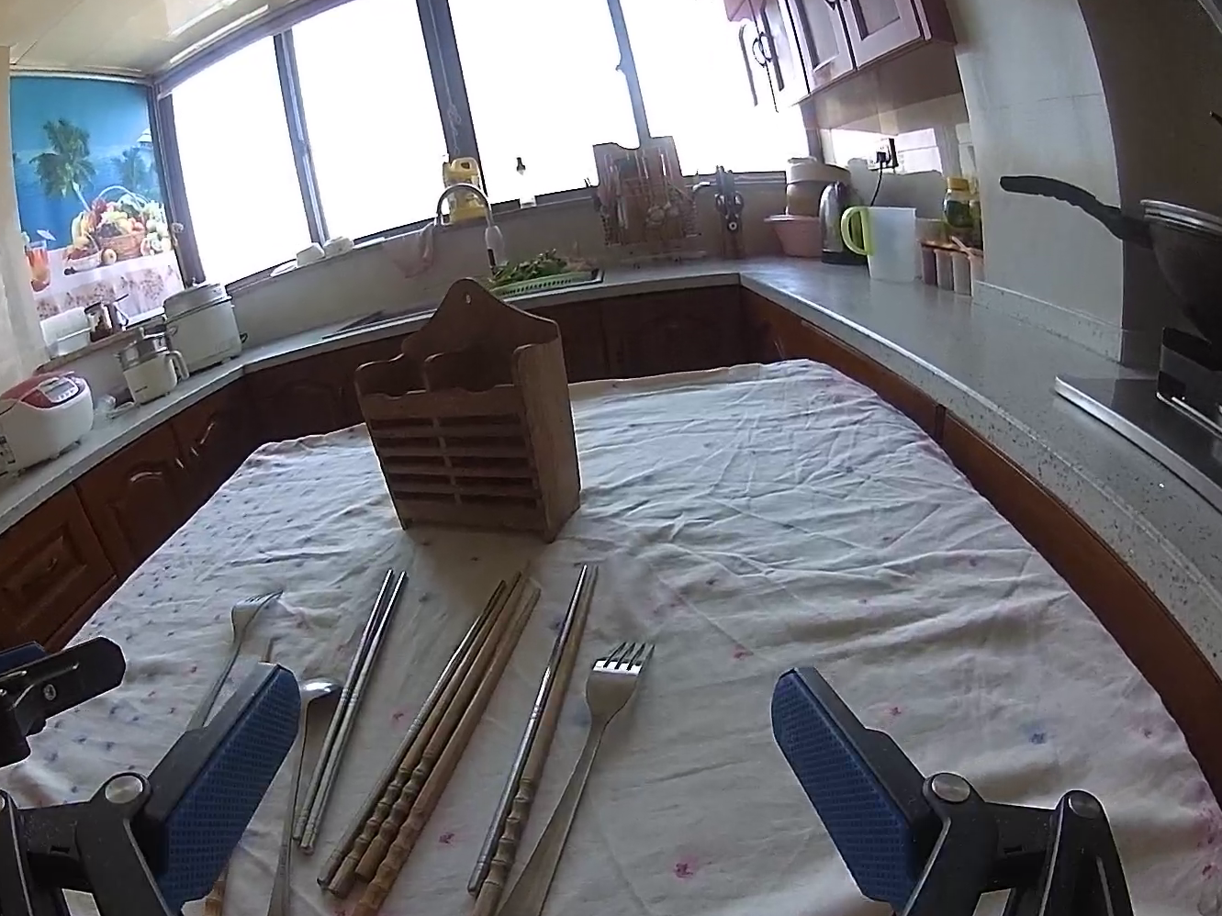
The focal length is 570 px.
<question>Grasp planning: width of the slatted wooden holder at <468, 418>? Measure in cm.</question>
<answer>roughly 15.7 centimeters</answer>
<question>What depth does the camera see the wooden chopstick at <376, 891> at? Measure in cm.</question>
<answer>roughly 17.8 centimeters</answer>
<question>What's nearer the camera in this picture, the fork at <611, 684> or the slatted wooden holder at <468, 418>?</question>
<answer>the fork</answer>
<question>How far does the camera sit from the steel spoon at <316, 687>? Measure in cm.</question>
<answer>roughly 29.9 centimeters</answer>
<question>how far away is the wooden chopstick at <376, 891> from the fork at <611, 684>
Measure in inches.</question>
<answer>roughly 5.6 inches</answer>
